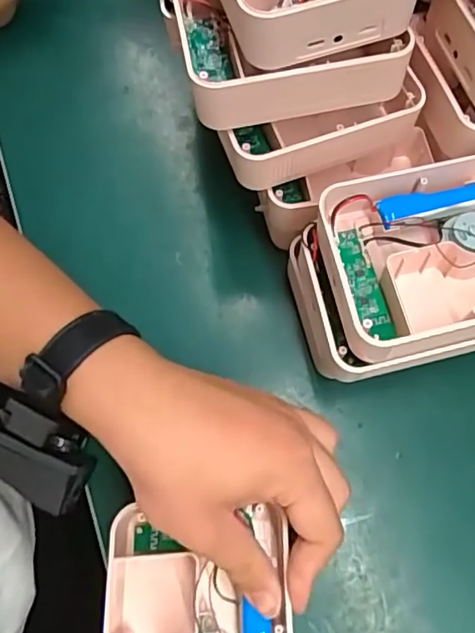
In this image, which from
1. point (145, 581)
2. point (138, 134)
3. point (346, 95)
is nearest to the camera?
point (346, 95)

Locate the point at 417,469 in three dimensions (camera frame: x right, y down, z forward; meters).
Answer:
(0.122, 0.100, 0.394)

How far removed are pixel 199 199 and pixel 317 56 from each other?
7.91 inches

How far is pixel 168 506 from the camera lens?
31.1 centimetres

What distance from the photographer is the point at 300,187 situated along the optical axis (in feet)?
1.216

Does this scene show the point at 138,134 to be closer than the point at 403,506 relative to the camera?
No

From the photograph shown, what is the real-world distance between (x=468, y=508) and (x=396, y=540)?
2.06 inches

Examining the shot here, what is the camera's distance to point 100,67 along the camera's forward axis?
0.514 m

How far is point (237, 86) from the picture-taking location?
28.5 centimetres

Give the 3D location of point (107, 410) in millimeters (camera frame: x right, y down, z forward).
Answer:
(-64, 44, 312)

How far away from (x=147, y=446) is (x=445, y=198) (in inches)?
8.38

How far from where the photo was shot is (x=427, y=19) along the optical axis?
33.7cm

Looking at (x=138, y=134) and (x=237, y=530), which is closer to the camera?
(x=237, y=530)

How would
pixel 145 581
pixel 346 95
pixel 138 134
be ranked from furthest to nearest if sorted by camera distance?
1. pixel 138 134
2. pixel 145 581
3. pixel 346 95

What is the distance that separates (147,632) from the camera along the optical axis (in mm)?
371

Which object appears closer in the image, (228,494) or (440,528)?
(228,494)

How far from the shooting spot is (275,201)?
1.187ft

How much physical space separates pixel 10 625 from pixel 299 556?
0.230 metres

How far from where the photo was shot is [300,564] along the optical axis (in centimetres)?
32.7

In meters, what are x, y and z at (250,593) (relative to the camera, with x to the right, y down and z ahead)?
(0.009, 0.146, 0.342)

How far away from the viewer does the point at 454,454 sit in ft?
1.295

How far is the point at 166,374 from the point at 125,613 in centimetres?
14.7

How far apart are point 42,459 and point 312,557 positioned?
0.484 ft
